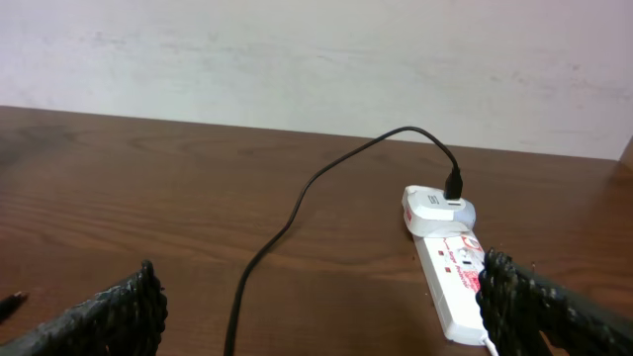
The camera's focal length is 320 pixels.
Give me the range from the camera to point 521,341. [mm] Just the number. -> 79
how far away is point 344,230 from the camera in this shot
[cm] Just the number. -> 37.7
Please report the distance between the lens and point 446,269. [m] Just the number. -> 0.295
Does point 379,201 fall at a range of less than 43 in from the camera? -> Yes
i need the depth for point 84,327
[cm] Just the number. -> 6.5
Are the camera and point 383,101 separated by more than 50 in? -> No
